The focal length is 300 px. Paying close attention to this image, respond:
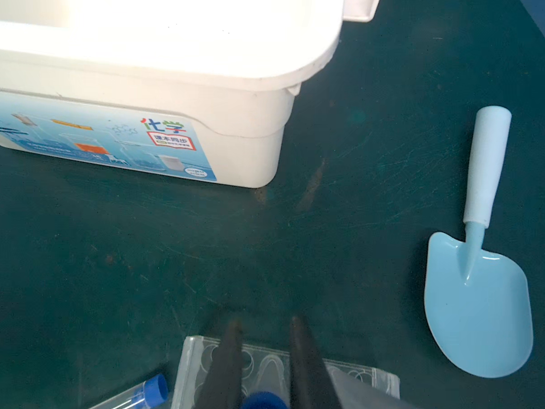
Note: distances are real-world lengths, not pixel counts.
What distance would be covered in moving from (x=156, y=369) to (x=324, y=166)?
0.661ft

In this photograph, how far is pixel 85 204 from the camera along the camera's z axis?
0.883 feet

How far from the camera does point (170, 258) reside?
25.6cm

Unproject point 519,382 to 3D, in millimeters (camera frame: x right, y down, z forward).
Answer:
(169, 112, 235)

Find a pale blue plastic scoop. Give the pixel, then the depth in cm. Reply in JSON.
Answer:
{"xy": [477, 310], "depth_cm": 24.3}

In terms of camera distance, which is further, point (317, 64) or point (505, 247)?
point (505, 247)

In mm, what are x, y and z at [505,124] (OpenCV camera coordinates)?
(203, -66, 267)

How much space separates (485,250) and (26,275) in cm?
37.0

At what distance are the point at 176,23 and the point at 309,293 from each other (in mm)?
309

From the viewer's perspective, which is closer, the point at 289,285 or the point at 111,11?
the point at 289,285

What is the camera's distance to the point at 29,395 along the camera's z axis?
0.743ft

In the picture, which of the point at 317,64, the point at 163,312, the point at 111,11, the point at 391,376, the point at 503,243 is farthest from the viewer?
the point at 111,11

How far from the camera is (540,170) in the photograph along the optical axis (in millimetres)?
285

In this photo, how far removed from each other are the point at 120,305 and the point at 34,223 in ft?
0.36

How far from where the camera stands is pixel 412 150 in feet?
0.95

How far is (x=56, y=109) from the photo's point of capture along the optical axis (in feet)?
0.57

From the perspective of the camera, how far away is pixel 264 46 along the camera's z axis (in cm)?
10.8

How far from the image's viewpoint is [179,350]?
236 millimetres
